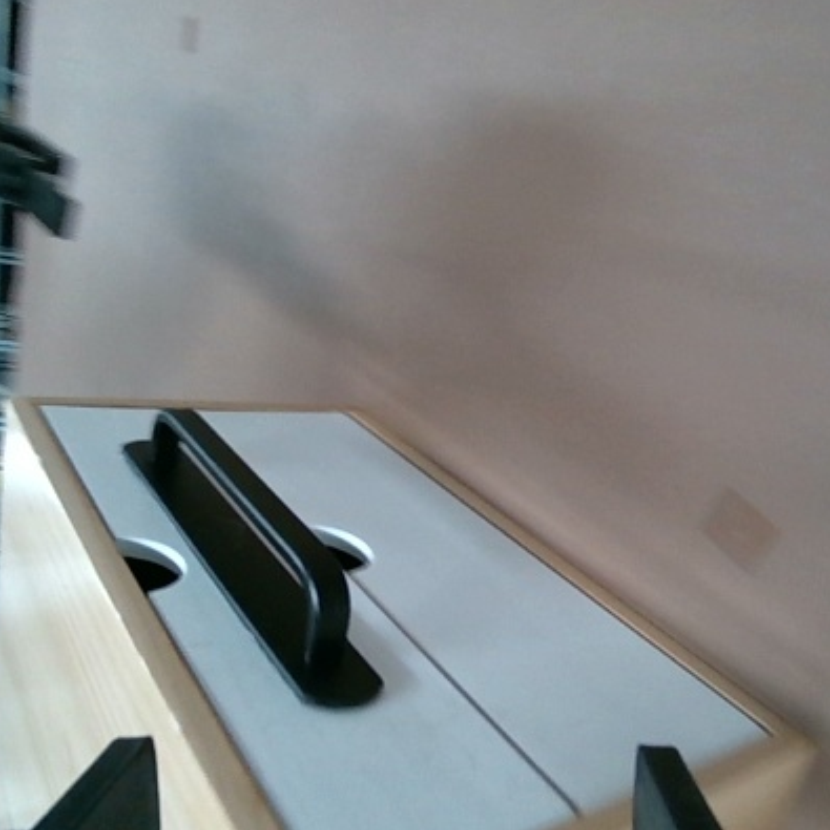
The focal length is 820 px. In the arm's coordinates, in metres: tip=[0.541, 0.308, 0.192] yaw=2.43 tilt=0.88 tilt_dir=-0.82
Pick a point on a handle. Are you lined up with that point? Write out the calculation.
Handle: at (267, 562)
Spot straight below the gripper: (827, 620)
Gap right in the image: about -0.142 m
Gap up in the image: about 0.021 m
Image right, in the arm's axes = (cos(yaw), sin(yaw)) = (cos(2.43), sin(2.43)) = (-0.757, 0.653)
Image up, in the arm's axes = (-sin(yaw), cos(yaw)) = (-0.653, -0.757)
Move = gap right * image right + gap up * image up = -0.142 * (-0.757, 0.653) + 0.021 * (-0.653, -0.757) = (0.094, -0.109) m
Goal = tip + move = (0.541, 0.308) + (0.094, -0.109) = (0.635, 0.199) m
Distance to move = sqrt(0.094^2 + (-0.109)^2) = 0.144 m
Lined up (within 0.02 m)? 0.144 >= 0.02, so no
